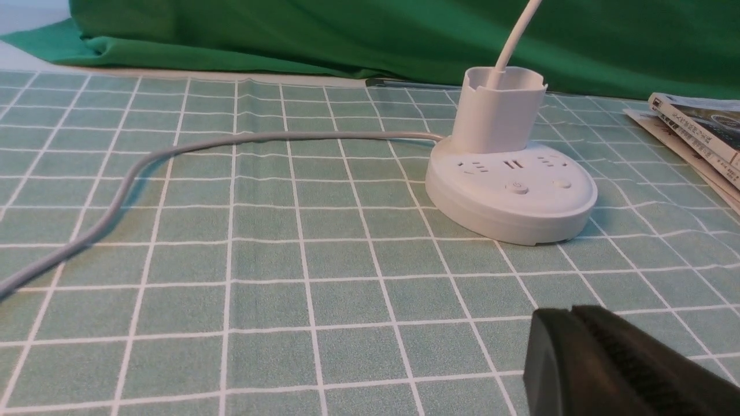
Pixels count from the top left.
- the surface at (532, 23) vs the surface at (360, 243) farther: The surface at (532, 23)
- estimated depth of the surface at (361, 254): 14 in
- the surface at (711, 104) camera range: 22 in
